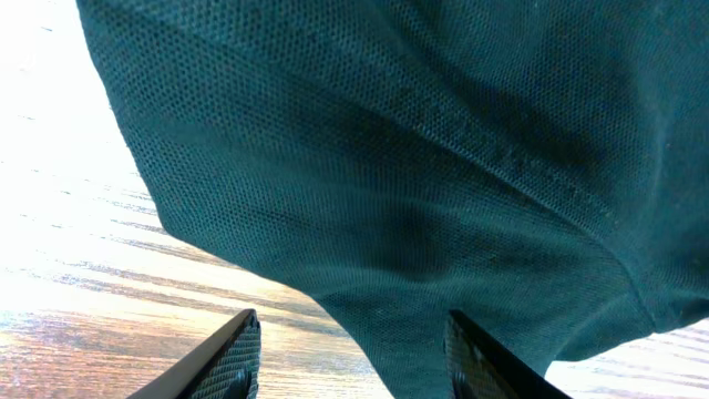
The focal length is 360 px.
Which way is the knit fabric at (x=432, y=156), left or right of the gripper jaws?
Options: left | right
Answer:
right
